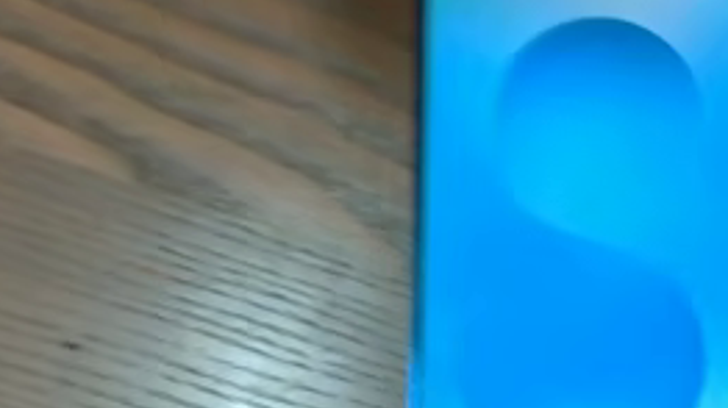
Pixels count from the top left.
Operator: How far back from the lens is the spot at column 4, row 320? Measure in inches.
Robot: 8.4 in
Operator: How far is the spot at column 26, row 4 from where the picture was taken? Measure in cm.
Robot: 19.8 cm
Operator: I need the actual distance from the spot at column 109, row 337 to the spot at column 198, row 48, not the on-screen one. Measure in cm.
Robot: 6.7 cm
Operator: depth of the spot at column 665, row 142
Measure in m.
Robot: 0.180 m
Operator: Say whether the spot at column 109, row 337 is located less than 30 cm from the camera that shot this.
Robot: yep
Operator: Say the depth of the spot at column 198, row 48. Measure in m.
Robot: 0.196 m
